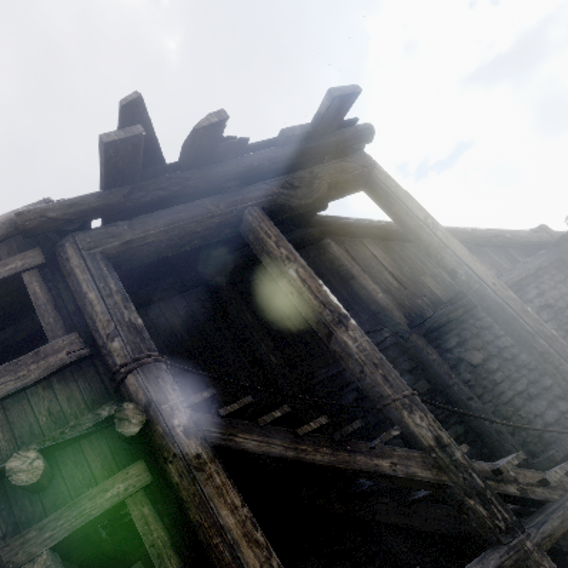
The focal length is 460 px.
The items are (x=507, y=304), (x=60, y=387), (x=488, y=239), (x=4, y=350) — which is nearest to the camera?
(x=60, y=387)

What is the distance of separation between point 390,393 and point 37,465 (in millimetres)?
3540

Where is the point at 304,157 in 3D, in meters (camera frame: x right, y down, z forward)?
(0.26, -1.77, 6.90)

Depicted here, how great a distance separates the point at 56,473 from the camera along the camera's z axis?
152 inches

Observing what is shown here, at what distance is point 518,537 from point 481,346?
187 inches

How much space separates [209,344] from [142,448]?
10.3 feet

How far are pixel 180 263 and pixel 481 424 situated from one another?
18.0 feet

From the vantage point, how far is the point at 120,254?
5.32 meters

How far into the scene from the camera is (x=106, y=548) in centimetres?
810

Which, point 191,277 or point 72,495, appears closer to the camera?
point 72,495

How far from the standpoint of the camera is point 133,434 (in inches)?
157

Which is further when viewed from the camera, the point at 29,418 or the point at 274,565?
the point at 29,418

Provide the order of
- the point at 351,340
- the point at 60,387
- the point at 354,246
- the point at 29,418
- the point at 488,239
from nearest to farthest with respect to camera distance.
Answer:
the point at 29,418
the point at 60,387
the point at 351,340
the point at 354,246
the point at 488,239

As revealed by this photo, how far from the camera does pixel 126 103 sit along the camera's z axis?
16.9ft

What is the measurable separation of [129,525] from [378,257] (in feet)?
26.0

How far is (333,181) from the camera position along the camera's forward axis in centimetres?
686

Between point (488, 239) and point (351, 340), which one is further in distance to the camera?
point (488, 239)

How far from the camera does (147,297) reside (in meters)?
7.43

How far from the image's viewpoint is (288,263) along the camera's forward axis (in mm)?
5740

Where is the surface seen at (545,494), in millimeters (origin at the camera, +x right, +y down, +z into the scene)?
(2654, 2160, 4702)

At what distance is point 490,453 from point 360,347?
378 centimetres

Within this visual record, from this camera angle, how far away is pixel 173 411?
4.25 meters

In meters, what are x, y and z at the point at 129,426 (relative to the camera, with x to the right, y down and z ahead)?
(-1.45, 1.33, 4.03)
